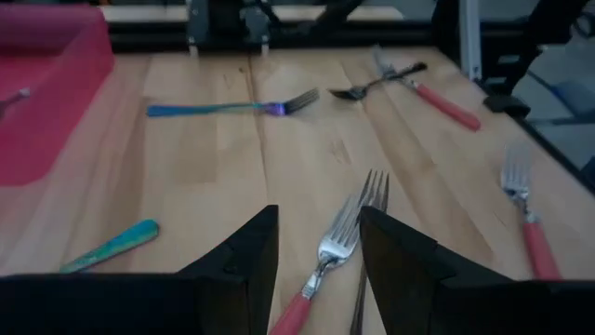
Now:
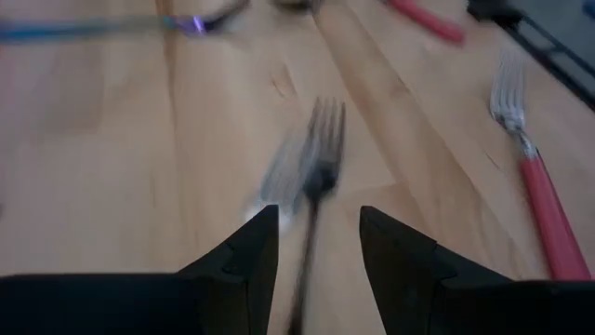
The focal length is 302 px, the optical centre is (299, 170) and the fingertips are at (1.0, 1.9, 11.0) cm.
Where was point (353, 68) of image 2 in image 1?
[392, 145]
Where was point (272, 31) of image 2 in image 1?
[332, 114]
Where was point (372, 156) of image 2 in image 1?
[408, 216]
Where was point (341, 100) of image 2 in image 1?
[386, 173]
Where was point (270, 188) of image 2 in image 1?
[336, 234]
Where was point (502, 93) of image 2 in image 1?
[510, 171]
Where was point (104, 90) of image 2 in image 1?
[216, 153]
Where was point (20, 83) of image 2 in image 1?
[164, 145]
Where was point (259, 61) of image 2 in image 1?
[323, 136]
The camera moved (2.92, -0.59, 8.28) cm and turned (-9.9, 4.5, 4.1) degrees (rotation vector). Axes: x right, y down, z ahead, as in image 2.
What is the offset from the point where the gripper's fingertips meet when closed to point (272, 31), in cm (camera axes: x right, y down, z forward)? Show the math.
Match in image 1: (332, 114)
Lens distortion: small
Corrected for the turn = (332, 114) rotated by (9.9, -4.5, -4.1) degrees = (303, 57)
Shift in x = 303 - 272 = 31 px
Pixels from centre = 303 - 299 = 4 px
Depth = (focal length · move right - pixels from centre · move ahead) / shift = (302 · 2.92 - 4 · 8.28) / 31 = (881.84 - 33.12) / 31 = 848.72 / 31 = 27.4 cm
Right of the camera = (x - centre x) · depth / focal length = (272 - 299) · 27.4 / 302 = -2.4 cm
Down from the camera = (y - centre y) · depth / focal length = (31 - 170) · 27.4 / 302 = -12.6 cm
Offset = (right, down, depth) - fingertips = (-2.4, -12.6, 27.4) - (1.0, 1.9, 11.0) = (-3.4, -14.5, 16.4) cm
Between the fingers? no
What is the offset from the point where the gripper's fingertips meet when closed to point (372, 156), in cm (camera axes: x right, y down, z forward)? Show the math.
Match in image 1: (408, 216)
Lens distortion: small
Corrected for the turn = (408, 216) rotated by (9.9, -4.5, -4.1) degrees = (382, 156)
Shift in x = 382 - 372 = 10 px
Pixels from centre = 382 - 299 = 83 px
Depth = (focal length · move right - pixels from centre · move ahead) / shift = (302 · 2.92 - 83 · 8.28) / 10 = (881.84 - 687.24) / 10 = 194.6 / 10 = 19.5 cm
Right of the camera = (x - centre x) · depth / focal length = (372 - 299) · 19.5 / 302 = 4.7 cm
Down from the camera = (y - centre y) · depth / focal length = (156 - 170) · 19.5 / 302 = -0.9 cm
Offset = (right, down, depth) - fingertips = (4.7, -0.9, 19.5) - (1.0, 1.9, 11.0) = (3.7, -2.8, 8.5) cm
Between the fingers? no
